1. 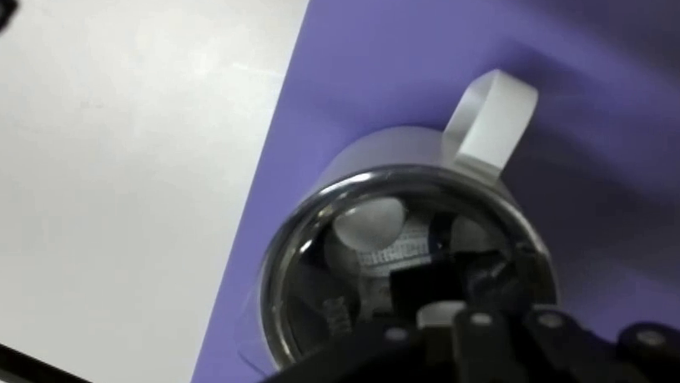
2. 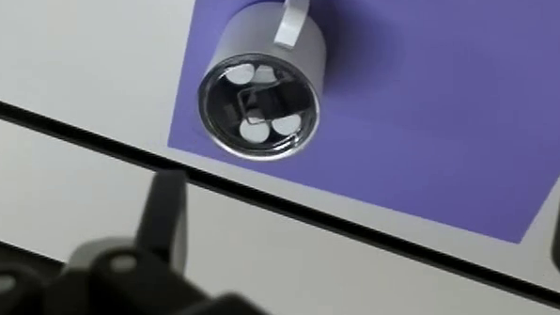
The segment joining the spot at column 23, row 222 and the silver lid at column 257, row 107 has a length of 337mm.
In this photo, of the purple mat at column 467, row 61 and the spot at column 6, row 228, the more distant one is the spot at column 6, row 228.
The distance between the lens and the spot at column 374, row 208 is 630mm.
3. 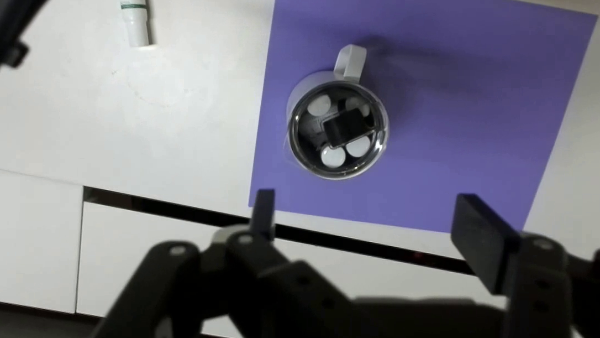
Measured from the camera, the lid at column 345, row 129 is 345mm away.
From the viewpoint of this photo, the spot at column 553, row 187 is 474mm away.
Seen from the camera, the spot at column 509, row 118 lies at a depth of 443mm.
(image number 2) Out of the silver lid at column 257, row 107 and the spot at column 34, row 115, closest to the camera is the silver lid at column 257, row 107.
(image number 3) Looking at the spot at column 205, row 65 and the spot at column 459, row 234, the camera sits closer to the spot at column 459, row 234.
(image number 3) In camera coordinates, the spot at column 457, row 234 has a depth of 164mm.
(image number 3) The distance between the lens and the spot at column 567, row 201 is 481mm.
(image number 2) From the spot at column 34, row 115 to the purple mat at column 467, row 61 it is 383mm.
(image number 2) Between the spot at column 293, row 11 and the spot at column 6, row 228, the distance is 417mm.
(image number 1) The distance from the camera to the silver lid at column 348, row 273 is 181mm.
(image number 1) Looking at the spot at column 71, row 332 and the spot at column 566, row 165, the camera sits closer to the spot at column 566, row 165.
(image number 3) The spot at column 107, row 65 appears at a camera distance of 409mm.
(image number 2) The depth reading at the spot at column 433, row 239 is 643mm.
